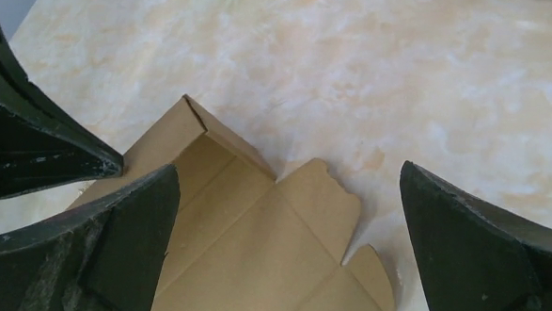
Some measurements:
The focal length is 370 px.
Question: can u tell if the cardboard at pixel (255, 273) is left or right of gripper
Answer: Pretty sure it's left.

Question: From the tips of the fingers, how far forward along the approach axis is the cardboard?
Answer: 16 mm along the approach axis.

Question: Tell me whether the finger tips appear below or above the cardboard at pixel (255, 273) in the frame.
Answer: In the frame, the finger tips are above the cardboard at pixel (255, 273).

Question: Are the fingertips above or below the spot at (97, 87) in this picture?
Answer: In the picture, the fingertips are below the spot at (97, 87).

